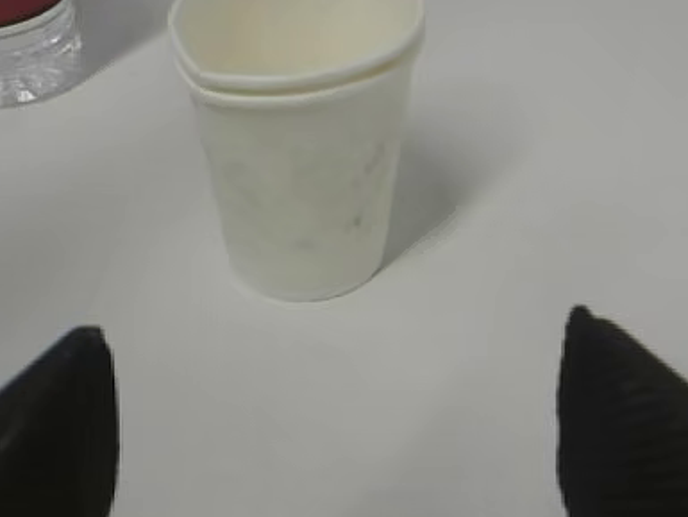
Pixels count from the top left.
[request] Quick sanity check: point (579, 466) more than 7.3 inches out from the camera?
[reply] nope
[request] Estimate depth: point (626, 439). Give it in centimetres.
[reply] 9.9 centimetres
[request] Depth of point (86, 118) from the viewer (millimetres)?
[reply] 354 millimetres
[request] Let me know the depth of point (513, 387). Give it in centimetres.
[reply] 25.5 centimetres
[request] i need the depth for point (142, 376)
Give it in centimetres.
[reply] 25.8 centimetres
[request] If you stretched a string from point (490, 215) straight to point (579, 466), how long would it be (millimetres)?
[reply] 202 millimetres
